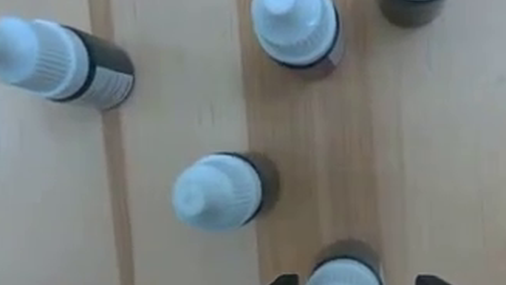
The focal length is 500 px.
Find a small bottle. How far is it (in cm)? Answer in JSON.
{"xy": [37, 54], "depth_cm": 10.7}
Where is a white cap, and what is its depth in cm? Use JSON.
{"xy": [293, 8], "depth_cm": 9.5}
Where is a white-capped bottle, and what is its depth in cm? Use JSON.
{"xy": [226, 188], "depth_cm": 10.3}
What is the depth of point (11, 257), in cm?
15.7
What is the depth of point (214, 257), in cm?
14.9
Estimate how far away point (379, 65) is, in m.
0.137
